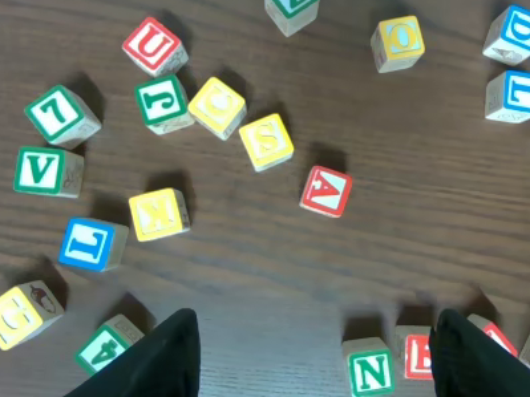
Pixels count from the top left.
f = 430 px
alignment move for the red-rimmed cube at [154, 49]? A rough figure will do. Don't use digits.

eleven centimetres to the left and two centimetres up

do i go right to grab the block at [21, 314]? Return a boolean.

false

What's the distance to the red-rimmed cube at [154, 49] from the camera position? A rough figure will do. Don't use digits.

thirty centimetres

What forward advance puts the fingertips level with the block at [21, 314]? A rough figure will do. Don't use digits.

fourteen centimetres

